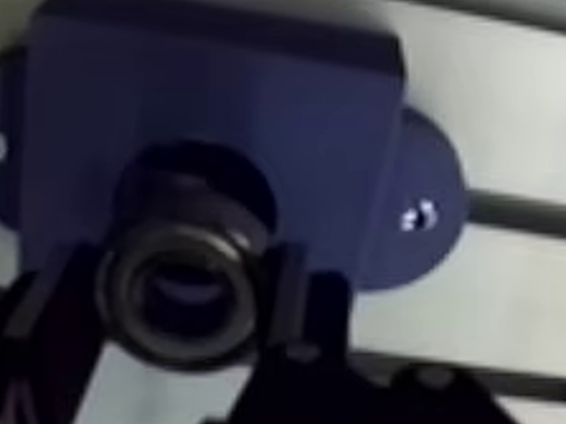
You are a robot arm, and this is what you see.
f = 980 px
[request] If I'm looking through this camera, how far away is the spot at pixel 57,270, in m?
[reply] Its depth is about 0.161 m.
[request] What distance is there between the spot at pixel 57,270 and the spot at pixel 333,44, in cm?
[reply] Around 7.4 cm, point to point.
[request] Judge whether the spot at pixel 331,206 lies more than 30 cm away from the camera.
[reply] no
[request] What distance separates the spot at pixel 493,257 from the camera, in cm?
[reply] Estimated at 23.3 cm.
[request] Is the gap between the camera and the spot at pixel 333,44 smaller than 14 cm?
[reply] no
